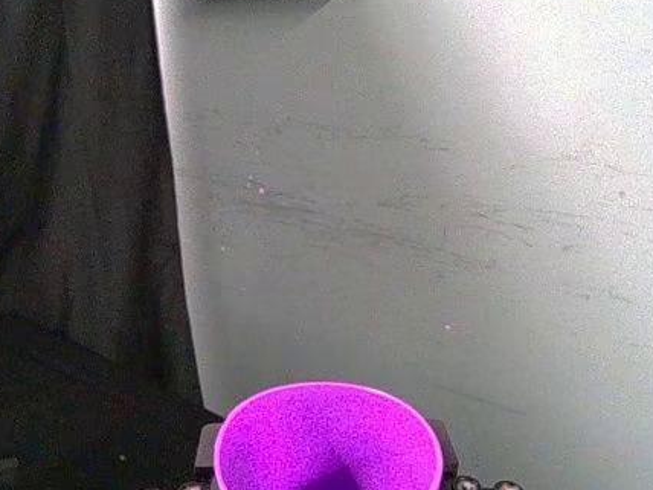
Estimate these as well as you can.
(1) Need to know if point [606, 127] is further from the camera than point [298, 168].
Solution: no
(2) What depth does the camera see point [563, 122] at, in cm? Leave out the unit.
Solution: 67.3
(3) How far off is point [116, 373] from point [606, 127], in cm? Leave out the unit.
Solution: 63.0
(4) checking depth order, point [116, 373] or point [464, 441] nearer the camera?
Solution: point [116, 373]
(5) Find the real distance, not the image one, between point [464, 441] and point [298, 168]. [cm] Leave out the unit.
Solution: 44.9
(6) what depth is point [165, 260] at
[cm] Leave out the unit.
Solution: 96.0
